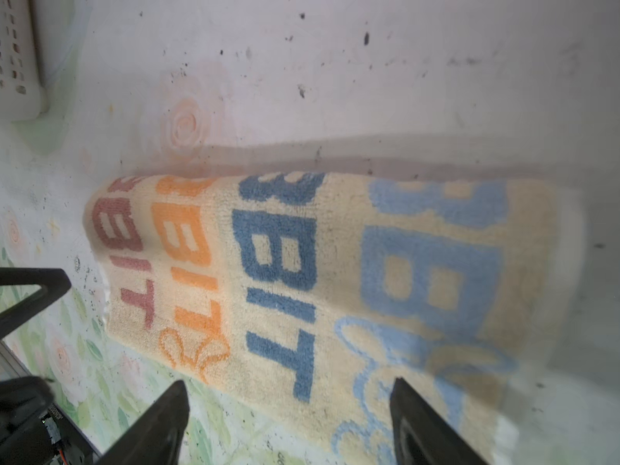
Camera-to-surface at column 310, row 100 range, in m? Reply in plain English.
Seen from the camera, the surface at column 310, row 100 lies at a depth of 0.131 m.
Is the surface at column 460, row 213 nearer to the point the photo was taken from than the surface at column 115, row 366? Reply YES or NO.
YES
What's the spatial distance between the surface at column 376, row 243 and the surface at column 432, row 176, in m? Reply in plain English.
The direct distance between the surface at column 376, row 243 and the surface at column 432, row 176 works out to 0.038 m.
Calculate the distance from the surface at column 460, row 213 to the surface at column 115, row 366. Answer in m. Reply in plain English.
The surface at column 460, row 213 and the surface at column 115, row 366 are 0.337 m apart.
